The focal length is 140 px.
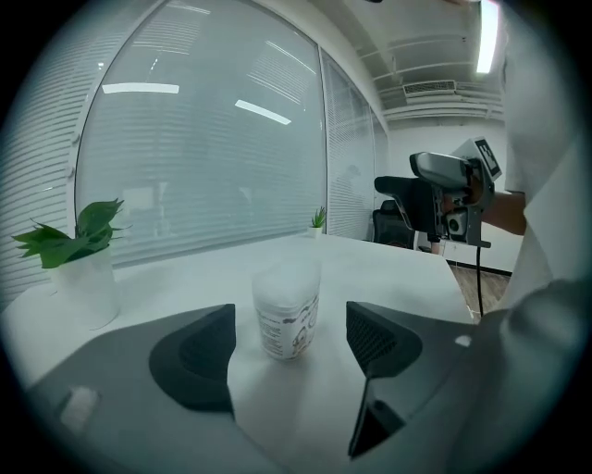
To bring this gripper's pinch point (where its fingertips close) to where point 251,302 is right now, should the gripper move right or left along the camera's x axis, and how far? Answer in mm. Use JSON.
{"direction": "left", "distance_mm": 73}

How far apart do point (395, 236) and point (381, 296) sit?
1485 millimetres

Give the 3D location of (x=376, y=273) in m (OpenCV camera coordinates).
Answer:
(0.166, 0.078, 0.263)

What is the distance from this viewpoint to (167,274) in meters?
0.24

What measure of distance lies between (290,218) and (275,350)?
58.2 centimetres

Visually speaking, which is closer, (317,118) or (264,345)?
(264,345)

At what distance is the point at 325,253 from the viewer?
0.40 m

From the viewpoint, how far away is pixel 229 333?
0.07m

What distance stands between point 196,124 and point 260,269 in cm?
48.7

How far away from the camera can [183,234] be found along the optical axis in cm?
35.8

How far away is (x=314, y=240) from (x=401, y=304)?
414mm

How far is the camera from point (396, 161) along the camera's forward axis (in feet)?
7.07

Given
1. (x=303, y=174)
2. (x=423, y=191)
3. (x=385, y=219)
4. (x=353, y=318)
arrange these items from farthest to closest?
1. (x=385, y=219)
2. (x=303, y=174)
3. (x=423, y=191)
4. (x=353, y=318)

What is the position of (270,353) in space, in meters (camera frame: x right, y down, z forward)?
(-0.023, 0.106, 0.104)

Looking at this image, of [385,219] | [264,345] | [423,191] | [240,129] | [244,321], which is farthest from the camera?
[385,219]

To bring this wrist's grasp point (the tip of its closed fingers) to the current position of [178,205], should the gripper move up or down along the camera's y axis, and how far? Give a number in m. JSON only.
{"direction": "up", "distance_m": 0.143}

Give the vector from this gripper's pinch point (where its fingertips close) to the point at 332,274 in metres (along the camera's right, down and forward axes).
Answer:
(0.065, 0.023, 0.160)

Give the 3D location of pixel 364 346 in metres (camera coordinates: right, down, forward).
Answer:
(0.038, 0.062, 0.061)

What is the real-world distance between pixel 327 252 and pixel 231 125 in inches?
21.43

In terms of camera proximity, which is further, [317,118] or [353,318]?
[317,118]

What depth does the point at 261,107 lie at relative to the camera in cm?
44.4

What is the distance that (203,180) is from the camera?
375 mm

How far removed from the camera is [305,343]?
0.365 ft

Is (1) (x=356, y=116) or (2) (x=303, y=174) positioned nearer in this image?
(2) (x=303, y=174)

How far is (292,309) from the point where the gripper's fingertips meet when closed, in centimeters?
2.2

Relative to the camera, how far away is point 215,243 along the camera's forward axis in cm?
43.3

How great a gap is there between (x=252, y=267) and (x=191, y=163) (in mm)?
366
